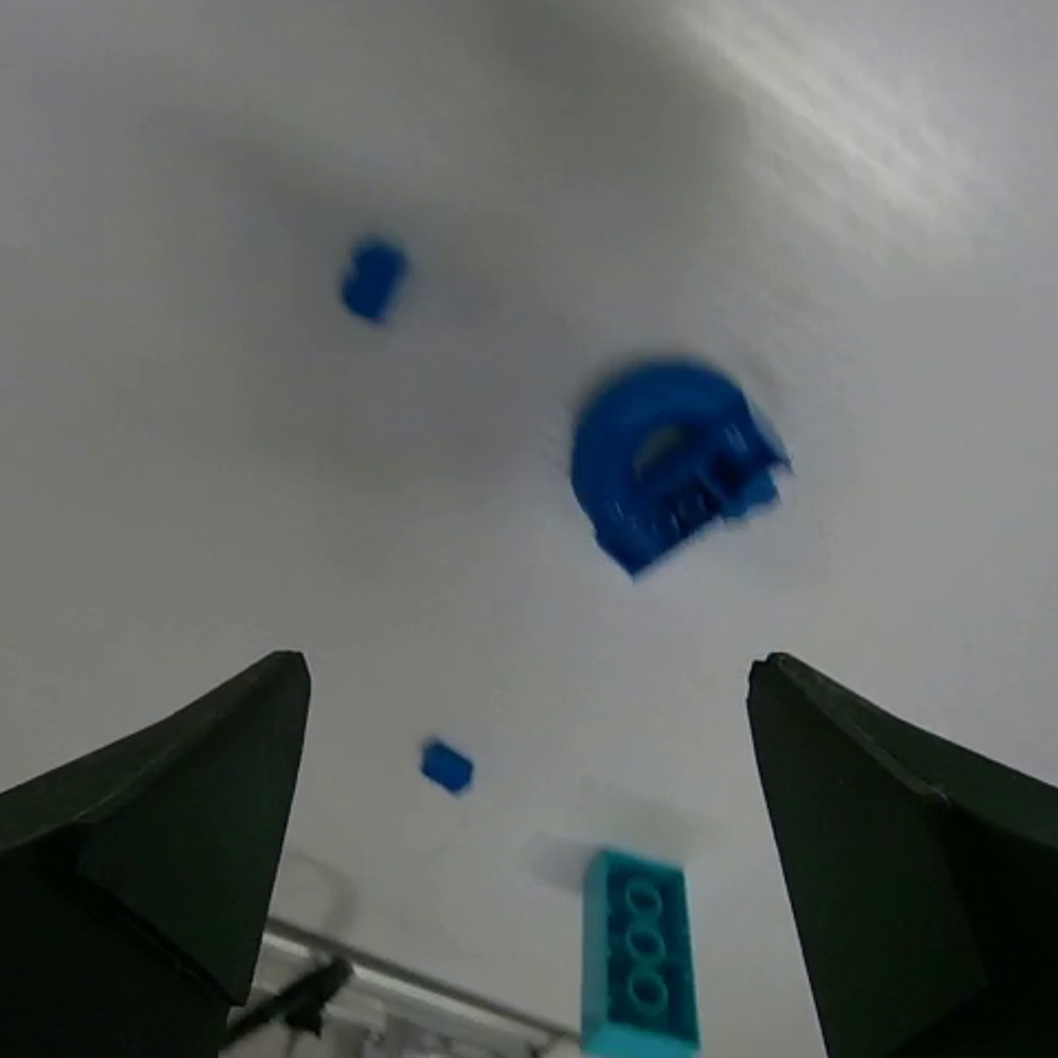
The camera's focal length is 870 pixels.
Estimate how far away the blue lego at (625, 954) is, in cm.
28.7
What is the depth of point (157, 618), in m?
0.26
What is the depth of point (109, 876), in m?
0.08
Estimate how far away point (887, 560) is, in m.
0.23
